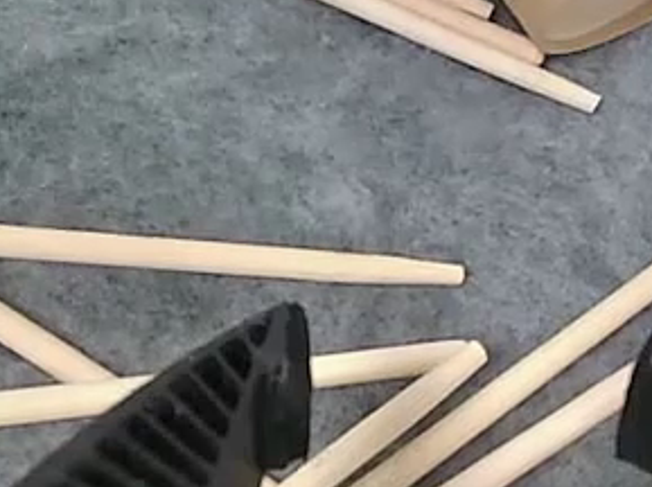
Q1. Would you say the spot at pixel (650, 443) or the spot at pixel (113, 219) is farther from the camera?
A1. For the spot at pixel (650, 443) versus the spot at pixel (113, 219), the deeper object is the spot at pixel (113, 219).

Q2. distance camera the spot at pixel (533, 210)
A2. From the viewpoint of this photo, the spot at pixel (533, 210) is 19.6 cm away.

Q3. Estimate, in the real 3D scene, the distance from the spot at pixel (113, 219) to the spot at pixel (353, 93).
A3. In the real scene, the spot at pixel (113, 219) and the spot at pixel (353, 93) are separated by 5.3 cm, point to point.

